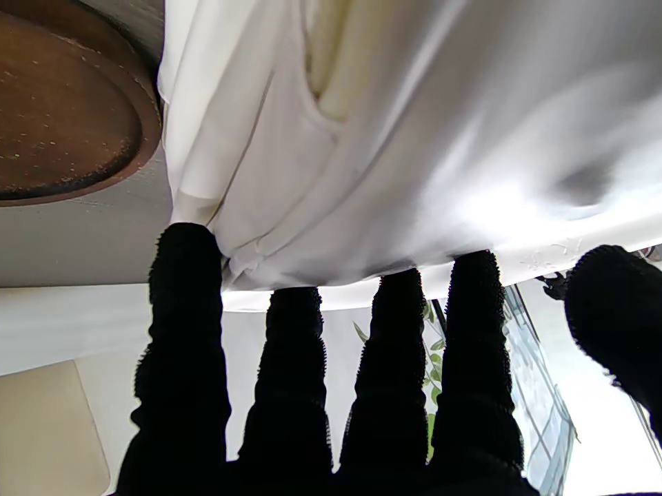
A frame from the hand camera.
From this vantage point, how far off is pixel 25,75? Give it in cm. approximately 11.0 centimetres
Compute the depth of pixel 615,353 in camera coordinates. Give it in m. approximately 0.064 metres
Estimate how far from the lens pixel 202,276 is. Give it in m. approximately 0.085 metres
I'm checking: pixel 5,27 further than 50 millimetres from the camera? yep
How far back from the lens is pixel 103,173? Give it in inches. approximately 6.5 inches
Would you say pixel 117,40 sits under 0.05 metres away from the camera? nope
